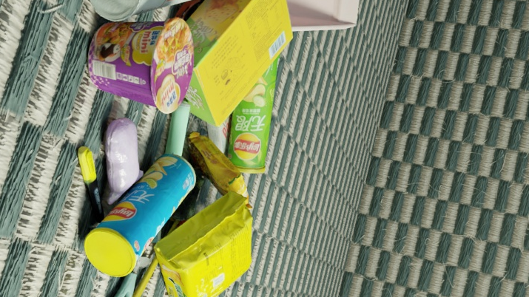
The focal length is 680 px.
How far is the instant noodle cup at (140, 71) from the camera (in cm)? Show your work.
Edge pixels: (87, 65), (193, 65)
Real span across the view ≈ 12.7 cm
Span in the image = 193 - 87 = 106 px
Distance from the camera = focal length * real span / span in the image = 680 * 12.7 / 106 = 81.5 cm
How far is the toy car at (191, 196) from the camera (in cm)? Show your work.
Edge pixels: (198, 169), (171, 221)
Real span across the view ≈ 9.4 cm
Span in the image = sqrt((198 - 171)^2 + (221 - 169)^2) = 59 px
Distance from the camera = focal length * real span / span in the image = 680 * 9.4 / 59 = 108.3 cm
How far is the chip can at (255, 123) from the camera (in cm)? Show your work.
Edge pixels: (275, 59), (261, 173)
Real span across the view ≈ 19.9 cm
Span in the image = sqrt((275 - 261)^2 + (173 - 59)^2) = 115 px
Distance from the camera = focal length * real span / span in the image = 680 * 19.9 / 115 = 117.7 cm
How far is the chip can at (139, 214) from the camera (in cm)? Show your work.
Edge pixels: (186, 159), (97, 269)
Real span across the view ≈ 19.2 cm
Span in the image = sqrt((186 - 97)^2 + (269 - 159)^2) = 141 px
Distance from the camera = focal length * real span / span in the image = 680 * 19.2 / 141 = 92.6 cm
